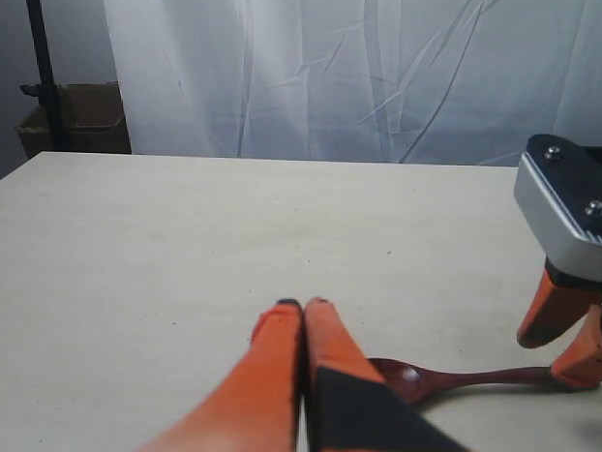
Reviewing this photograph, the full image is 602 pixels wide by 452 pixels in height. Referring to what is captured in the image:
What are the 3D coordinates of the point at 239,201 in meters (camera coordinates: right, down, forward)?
(-0.078, -0.031, 0.604)

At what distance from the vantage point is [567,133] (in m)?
0.775

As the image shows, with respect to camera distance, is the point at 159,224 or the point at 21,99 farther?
the point at 21,99

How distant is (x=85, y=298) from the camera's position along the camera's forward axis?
1.457ft

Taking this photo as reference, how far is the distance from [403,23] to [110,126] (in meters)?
0.562

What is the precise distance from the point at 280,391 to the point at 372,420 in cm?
1.5

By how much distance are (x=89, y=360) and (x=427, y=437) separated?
37.2 cm

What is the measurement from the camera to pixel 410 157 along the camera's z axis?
81.4 centimetres

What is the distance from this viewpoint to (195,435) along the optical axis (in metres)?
0.065

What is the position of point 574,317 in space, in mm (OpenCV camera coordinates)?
(143, 48, 254)

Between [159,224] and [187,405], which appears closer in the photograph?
[187,405]

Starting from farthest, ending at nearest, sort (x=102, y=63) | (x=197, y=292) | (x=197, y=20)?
(x=102, y=63), (x=197, y=20), (x=197, y=292)

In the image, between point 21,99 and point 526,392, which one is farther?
point 21,99

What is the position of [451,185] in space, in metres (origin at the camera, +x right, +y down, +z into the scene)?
(0.204, -0.055, 0.646)

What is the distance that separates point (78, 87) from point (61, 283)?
0.674m

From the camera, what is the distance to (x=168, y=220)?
567mm

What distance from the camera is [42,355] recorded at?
0.386 meters

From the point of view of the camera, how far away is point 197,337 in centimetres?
40.2

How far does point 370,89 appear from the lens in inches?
29.85

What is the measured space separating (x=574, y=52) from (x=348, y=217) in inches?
17.80

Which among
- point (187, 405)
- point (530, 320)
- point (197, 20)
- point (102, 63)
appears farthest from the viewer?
point (102, 63)

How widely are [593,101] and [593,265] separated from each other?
673 mm

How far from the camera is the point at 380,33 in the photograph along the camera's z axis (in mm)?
714
